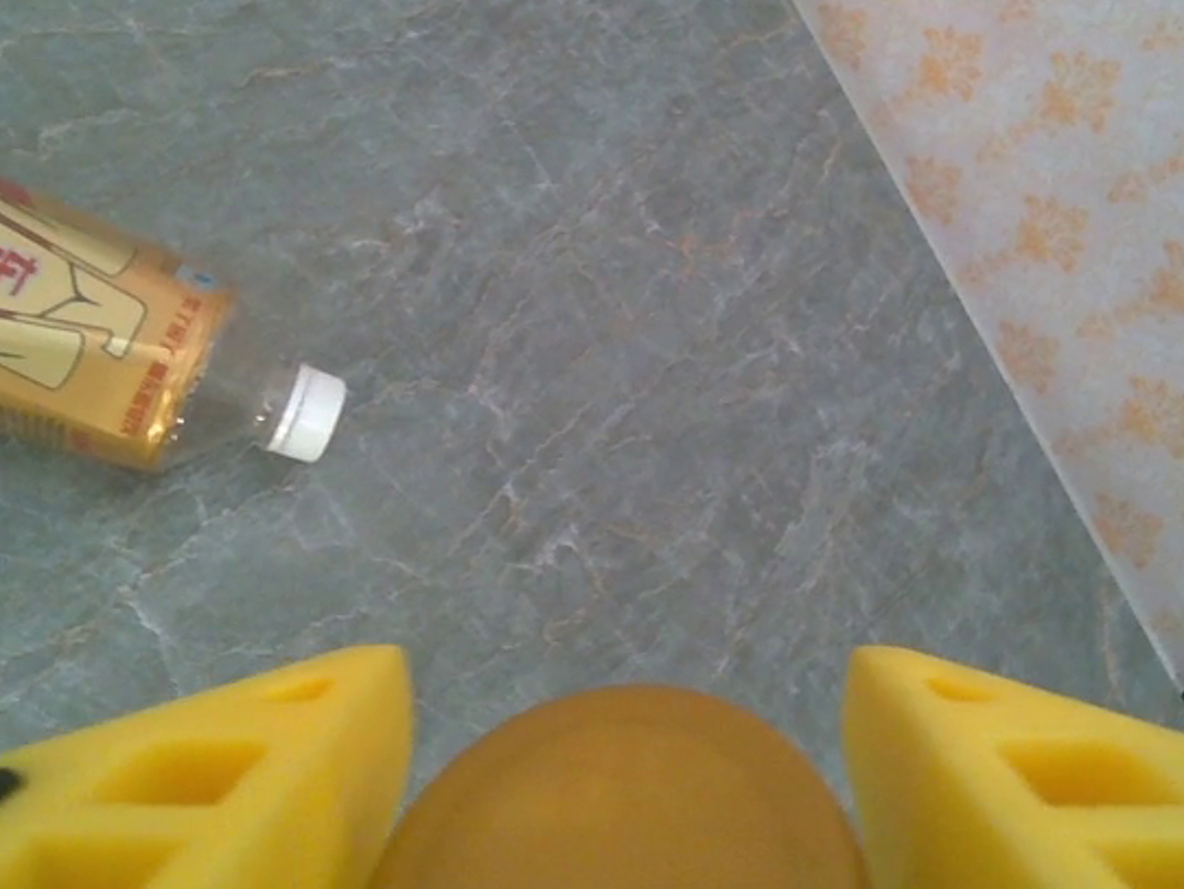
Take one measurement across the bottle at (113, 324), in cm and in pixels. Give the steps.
True size ≈ 6.4 cm
Endpoints: (62, 446), (147, 244)
Apparent size = sqrt((147 - 62)^2 + (446 - 244)^2) = 219 px
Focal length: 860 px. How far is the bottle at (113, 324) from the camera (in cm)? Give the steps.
Depth = focal length * true size / apparent size = 860 * 6.4 / 219 = 25.1 cm
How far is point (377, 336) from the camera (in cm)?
34.8
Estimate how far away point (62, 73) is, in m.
0.322
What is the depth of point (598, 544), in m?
0.364
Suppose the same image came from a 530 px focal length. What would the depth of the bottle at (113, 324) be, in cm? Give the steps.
Depth = focal length * true size / apparent size = 530 * 6.4 / 219 = 15.5 cm
